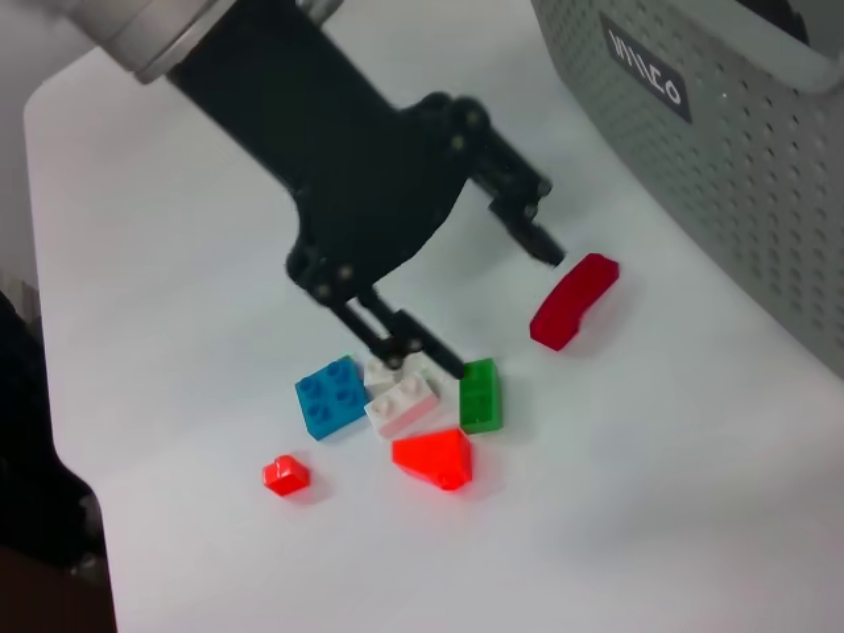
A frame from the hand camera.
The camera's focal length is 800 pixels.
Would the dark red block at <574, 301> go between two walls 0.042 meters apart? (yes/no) yes
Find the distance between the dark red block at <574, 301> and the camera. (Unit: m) The camera is 0.354 meters from the dark red block at <574, 301>.
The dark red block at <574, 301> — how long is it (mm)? 49 millimeters end to end.
